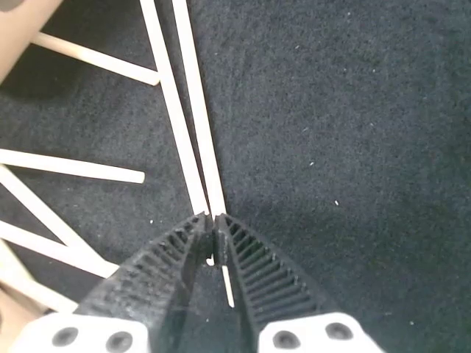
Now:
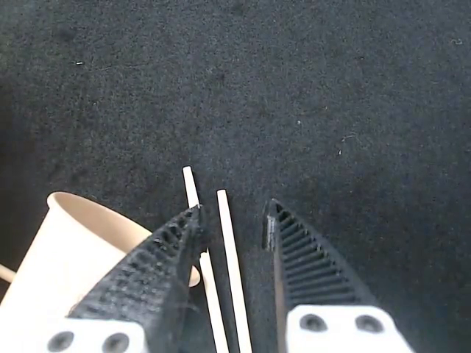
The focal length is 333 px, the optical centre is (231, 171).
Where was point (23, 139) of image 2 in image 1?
out of view
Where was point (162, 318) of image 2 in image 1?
on the gripper
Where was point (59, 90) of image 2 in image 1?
out of view
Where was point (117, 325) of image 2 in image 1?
on the gripper
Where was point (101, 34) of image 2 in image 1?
out of view
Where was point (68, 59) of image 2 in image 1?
out of view
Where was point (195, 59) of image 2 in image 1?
out of view
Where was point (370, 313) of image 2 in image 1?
on the gripper
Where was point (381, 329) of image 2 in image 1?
on the gripper
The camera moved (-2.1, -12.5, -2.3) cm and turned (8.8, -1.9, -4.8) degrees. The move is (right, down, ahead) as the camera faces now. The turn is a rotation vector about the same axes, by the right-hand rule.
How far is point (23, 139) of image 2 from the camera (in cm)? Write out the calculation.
Same point in image 1: out of view, so can't triangulate
Estimated depth ≈ 20.7 cm
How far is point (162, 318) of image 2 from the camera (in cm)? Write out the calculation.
Same point in image 1: it moves with the camera, so can't triangulate
Estimated depth ≈ 8.3 cm
